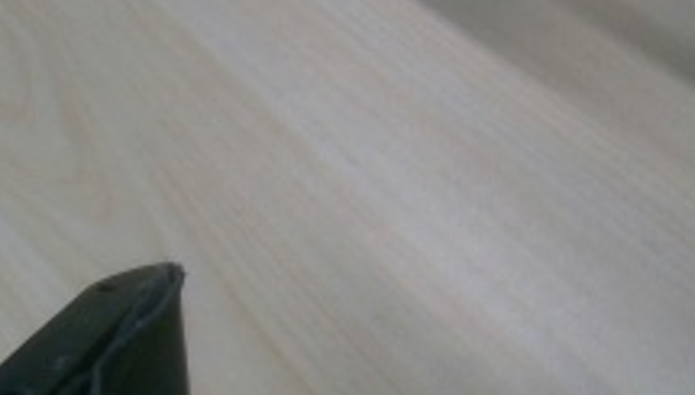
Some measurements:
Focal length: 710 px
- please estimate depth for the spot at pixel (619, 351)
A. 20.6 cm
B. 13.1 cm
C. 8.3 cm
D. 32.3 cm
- B
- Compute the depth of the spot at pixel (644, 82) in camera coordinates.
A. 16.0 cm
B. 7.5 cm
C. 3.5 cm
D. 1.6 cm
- A
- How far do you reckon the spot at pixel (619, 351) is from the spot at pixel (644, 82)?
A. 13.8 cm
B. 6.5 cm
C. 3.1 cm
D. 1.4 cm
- B
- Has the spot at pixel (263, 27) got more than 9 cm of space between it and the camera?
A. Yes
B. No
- A
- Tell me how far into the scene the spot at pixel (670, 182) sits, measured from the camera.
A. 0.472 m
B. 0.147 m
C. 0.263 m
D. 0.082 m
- B
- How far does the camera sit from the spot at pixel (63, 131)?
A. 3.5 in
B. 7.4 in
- B
